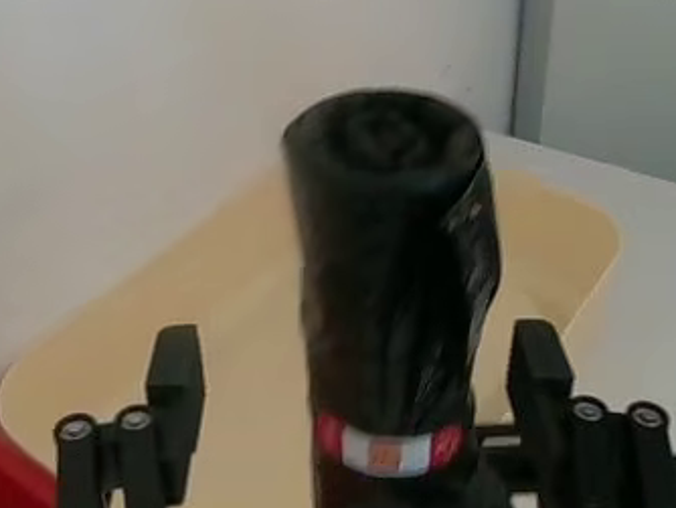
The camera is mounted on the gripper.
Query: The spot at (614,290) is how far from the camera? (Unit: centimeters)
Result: about 59.0 centimeters
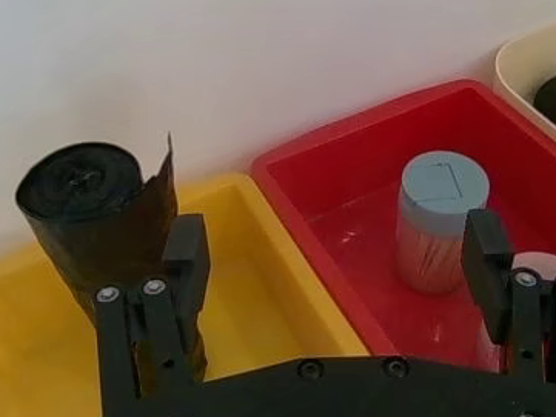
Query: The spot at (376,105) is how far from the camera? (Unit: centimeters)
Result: about 42.0 centimeters
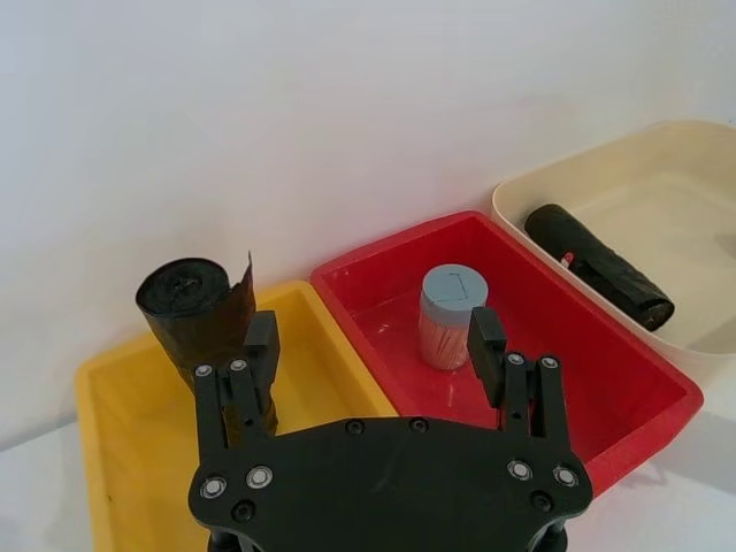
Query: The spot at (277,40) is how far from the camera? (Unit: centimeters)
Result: about 27.7 centimeters
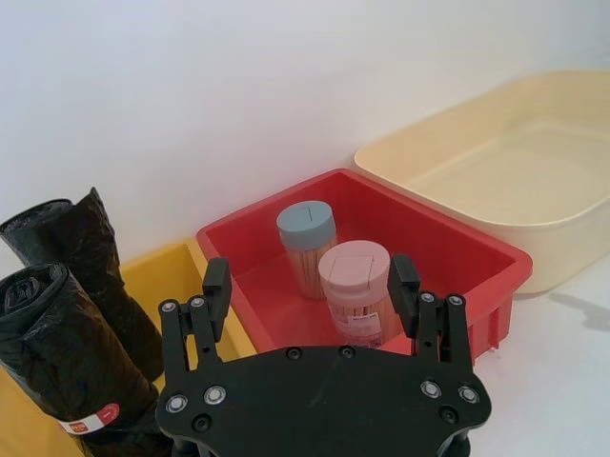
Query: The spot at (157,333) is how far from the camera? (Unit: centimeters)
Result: about 32.7 centimeters
